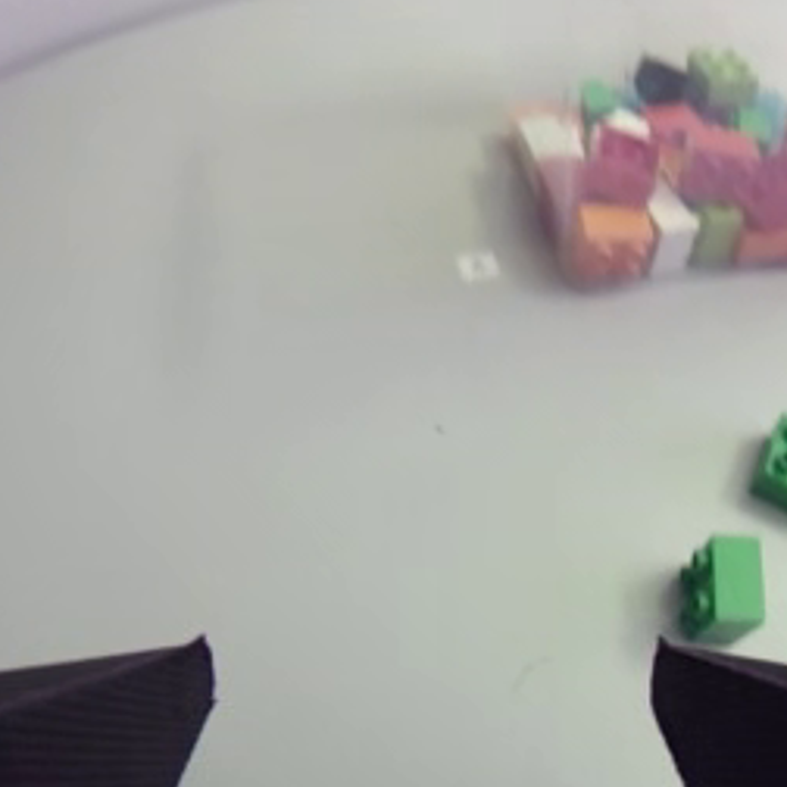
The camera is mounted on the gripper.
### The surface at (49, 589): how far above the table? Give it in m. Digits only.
0.000

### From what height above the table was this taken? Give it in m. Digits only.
0.255

